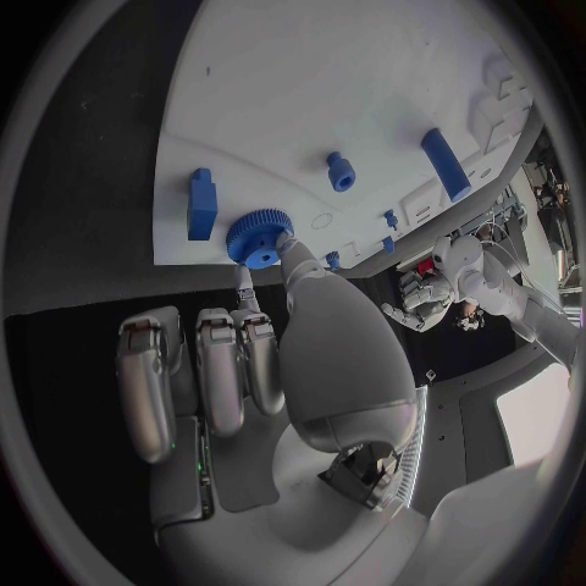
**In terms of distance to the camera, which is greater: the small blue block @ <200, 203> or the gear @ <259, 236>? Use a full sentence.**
As for the small blue block @ <200, 203> and the gear @ <259, 236>, the farther away is the gear.

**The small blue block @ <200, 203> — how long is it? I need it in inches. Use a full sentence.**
The longest side of the small blue block @ <200, 203> is approximately 1.2 in.

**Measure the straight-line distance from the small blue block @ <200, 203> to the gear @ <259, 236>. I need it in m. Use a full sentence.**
The 3D distance between the small blue block @ <200, 203> and the gear @ <259, 236> comes to 0.065 m.

